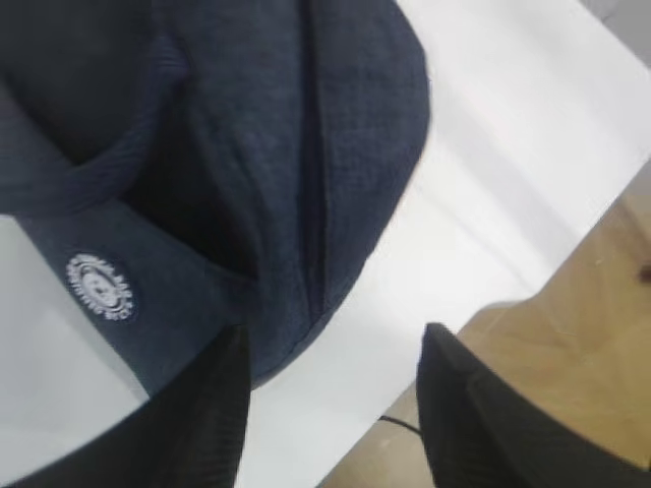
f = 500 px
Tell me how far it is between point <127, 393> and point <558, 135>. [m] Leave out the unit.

0.440

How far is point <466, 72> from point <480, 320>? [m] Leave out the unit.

0.246

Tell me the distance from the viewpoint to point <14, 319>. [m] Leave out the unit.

0.267

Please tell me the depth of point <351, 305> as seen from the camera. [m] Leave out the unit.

0.338

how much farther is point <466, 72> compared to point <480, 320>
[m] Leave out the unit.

0.107

